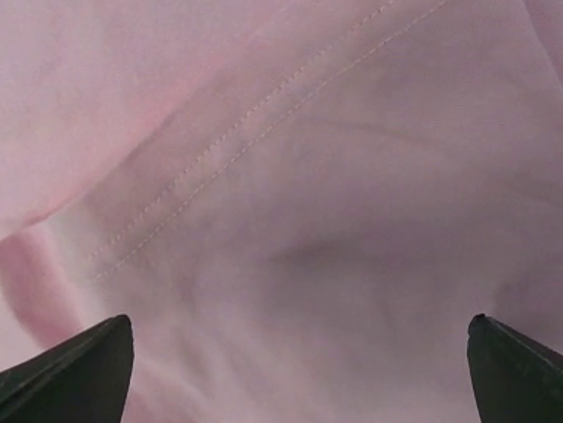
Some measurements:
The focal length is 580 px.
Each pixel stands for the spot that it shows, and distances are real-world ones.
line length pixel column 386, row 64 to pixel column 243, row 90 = 3.9 cm
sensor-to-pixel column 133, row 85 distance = 17.0 cm
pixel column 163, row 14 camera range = 16.0 cm
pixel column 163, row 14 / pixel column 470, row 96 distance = 8.3 cm
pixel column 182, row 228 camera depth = 18.1 cm
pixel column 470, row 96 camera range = 14.4 cm
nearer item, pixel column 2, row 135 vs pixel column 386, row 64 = pixel column 386, row 64
